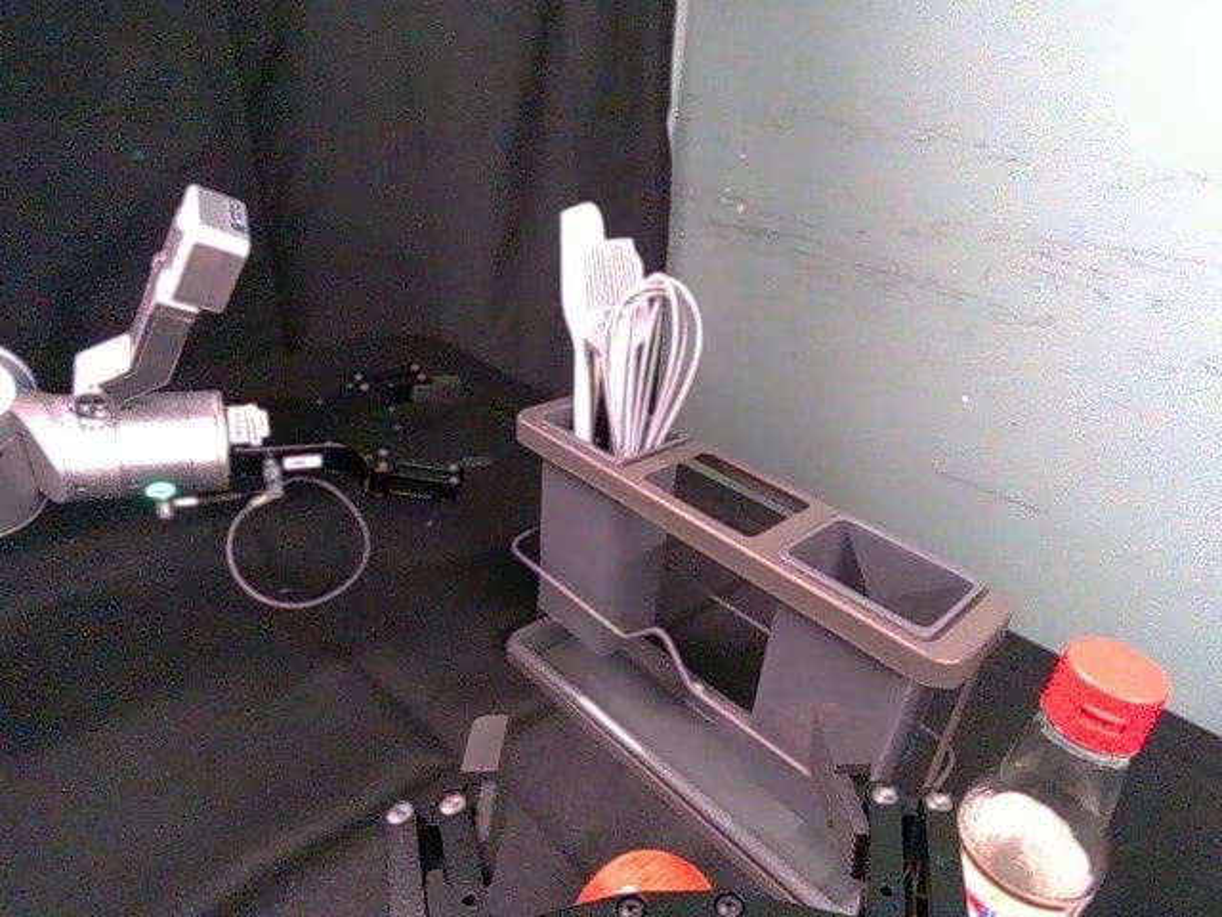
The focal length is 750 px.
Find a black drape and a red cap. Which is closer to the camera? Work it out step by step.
Black drape: at (405, 144), depth ≈ 83.1 cm
Red cap: at (1104, 696), depth ≈ 22.3 cm
Comparison: 22.3 < 83.1
Answer: red cap
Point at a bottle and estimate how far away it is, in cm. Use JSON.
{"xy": [1033, 820], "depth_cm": 24.9}
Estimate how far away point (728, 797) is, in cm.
36.8
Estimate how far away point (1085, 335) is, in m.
0.686
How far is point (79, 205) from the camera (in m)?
0.681
